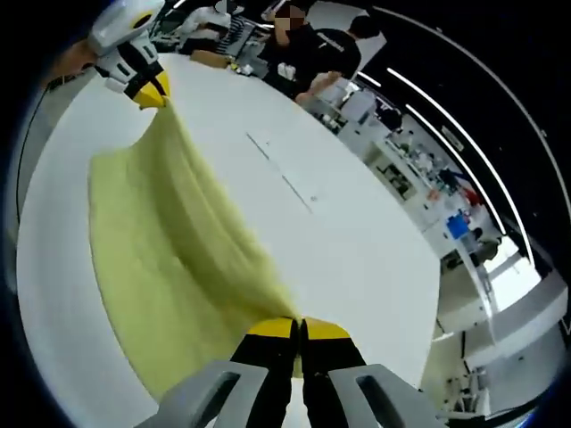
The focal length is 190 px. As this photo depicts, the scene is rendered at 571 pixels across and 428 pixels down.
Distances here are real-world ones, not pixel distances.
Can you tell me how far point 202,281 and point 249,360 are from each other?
114 millimetres

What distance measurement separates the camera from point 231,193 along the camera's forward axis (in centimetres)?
29.1

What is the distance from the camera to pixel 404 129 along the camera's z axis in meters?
4.70

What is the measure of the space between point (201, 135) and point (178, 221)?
0.935ft

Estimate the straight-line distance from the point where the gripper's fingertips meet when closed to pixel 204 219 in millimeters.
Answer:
106

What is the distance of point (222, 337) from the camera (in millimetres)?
139

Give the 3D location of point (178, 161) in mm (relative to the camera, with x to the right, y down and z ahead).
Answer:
(-115, -67, 153)

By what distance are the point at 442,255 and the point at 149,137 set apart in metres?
2.49

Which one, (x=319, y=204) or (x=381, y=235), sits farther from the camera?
(x=381, y=235)

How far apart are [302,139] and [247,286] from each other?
599 mm

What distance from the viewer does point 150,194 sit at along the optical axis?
0.17 meters

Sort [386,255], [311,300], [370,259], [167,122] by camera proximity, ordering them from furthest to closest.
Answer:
[386,255] → [370,259] → [311,300] → [167,122]

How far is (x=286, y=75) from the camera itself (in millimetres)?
947

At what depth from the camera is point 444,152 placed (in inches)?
161.96

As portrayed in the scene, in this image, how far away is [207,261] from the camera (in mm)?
143

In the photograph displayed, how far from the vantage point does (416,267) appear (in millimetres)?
505

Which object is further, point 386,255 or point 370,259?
point 386,255

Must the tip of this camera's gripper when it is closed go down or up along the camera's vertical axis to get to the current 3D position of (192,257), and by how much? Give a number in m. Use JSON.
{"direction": "up", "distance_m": 0.030}

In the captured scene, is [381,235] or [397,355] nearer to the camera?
[397,355]

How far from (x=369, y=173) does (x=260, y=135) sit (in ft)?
1.80

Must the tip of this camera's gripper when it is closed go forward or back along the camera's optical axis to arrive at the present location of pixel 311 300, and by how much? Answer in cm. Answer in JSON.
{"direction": "forward", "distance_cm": 12.4}

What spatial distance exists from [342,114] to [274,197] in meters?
2.30

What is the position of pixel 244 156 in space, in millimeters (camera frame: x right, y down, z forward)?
(-107, -155, 372)

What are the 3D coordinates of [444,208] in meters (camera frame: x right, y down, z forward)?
(1.722, -0.243, 1.669)

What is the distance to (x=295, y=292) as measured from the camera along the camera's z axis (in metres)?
0.25

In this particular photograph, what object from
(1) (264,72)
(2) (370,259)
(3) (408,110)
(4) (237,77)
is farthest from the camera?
(3) (408,110)

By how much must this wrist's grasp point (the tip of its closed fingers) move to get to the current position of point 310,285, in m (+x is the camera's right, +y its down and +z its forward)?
(0.011, 0.027, 0.139)
